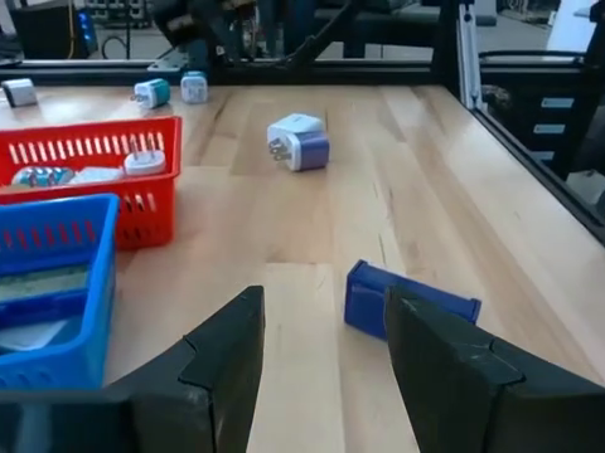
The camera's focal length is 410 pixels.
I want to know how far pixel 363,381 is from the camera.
It's 19.3 cm away.
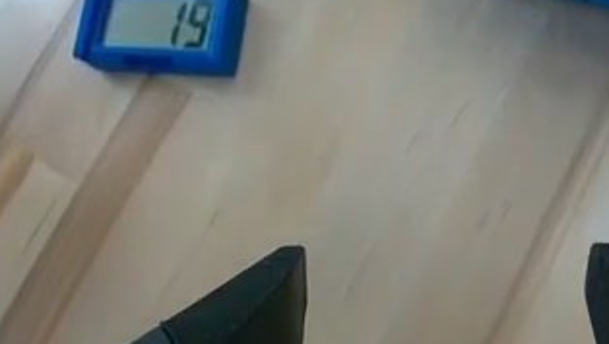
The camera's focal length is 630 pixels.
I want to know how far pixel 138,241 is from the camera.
It's 25.0 cm away.
